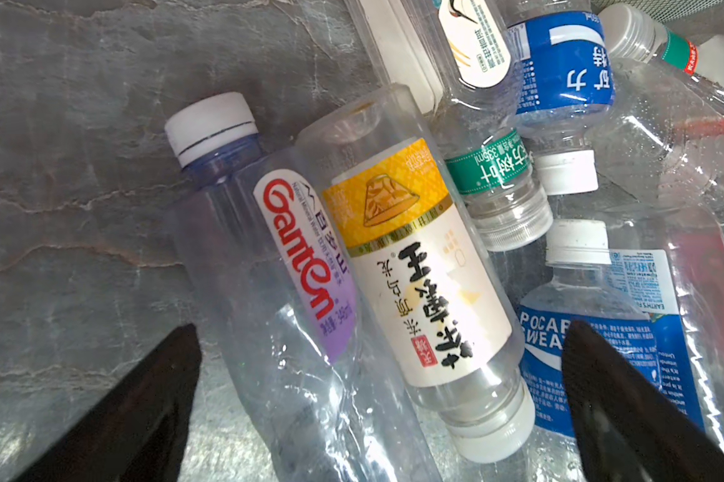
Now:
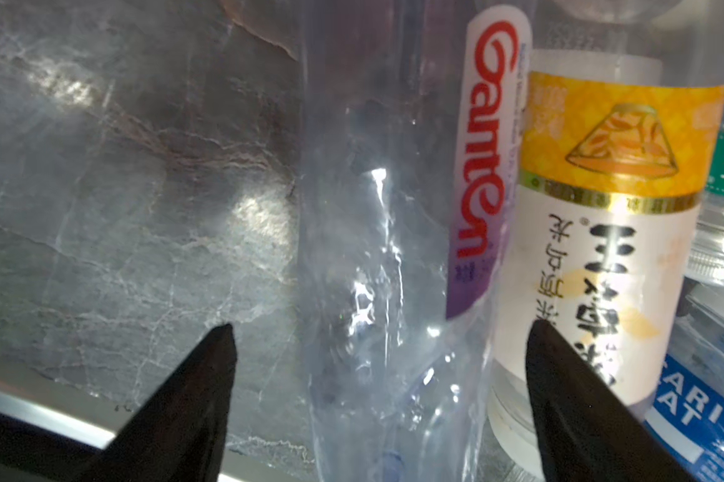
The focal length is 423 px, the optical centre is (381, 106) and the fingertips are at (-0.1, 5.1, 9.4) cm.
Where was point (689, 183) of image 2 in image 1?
[432, 199]
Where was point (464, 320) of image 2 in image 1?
[346, 358]
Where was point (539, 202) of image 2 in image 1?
[367, 259]
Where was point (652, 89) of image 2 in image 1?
[377, 165]
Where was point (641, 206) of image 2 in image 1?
[413, 226]
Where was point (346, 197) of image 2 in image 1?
[243, 329]
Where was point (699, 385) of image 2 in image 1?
[554, 315]
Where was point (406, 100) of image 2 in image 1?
[244, 249]
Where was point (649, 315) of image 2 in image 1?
[465, 287]
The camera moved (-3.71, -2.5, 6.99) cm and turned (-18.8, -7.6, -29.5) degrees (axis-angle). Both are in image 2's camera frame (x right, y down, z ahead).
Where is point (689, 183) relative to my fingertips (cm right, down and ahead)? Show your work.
In image 1: (432, 199)
Lens distortion: small
Corrected for the turn = (432, 199) rotated by (18.8, 7.6, 29.5) degrees = (468, 92)
Parallax in x = 468 - 689 = -221 px
Pixels from centre = 468 - 381 = 87 px
Depth = (focal length × move right - pixels from centre × move ahead) / parallax = (423 × (-3.71) - 87 × 6.99) / (-221) = (-1569.33 - 608.13) / (-221) = -2177.46 / (-221) = 9.9 cm
Right of the camera = (x - centre x) × depth / focal length = (689 - 381) × 9.9 / 423 = 7.2 cm
Down from the camera = (y - centre y) × depth / focal length = (183 - 106) × 9.9 / 423 = 1.8 cm
Offset = (right, down, depth) - fingertips = (7.2, 1.8, 9.9) - (-0.1, 5.1, 9.4) = (7.3, -3.3, 0.5) cm
Between the fingers? no
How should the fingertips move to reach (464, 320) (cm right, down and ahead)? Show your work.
In image 1: (346, 358)
Lens distortion: small
Corrected for the turn = (346, 358) rotated by (18.8, 7.6, 29.5) degrees = (329, 170)
Parallax in y = 170 - 320 = -150 px
Pixels from centre = 170 - 106 = 64 px
Depth = (focal length × move down - pixels from centre × move ahead) / parallax = (423 × (-2.5) - 64 × 6.99) / (-150) = (-1057.5 - 447.36) / (-150) = -1504.86 / (-150) = 10.0 cm
Right of the camera ≈ 2.0 cm
Down from the camera ≈ 4.8 cm
Offset = (right, down, depth) - fingertips = (2.0, 4.8, 10.0) - (-0.1, 5.1, 9.4) = (2.1, -0.3, 0.6) cm
Between the fingers? maybe
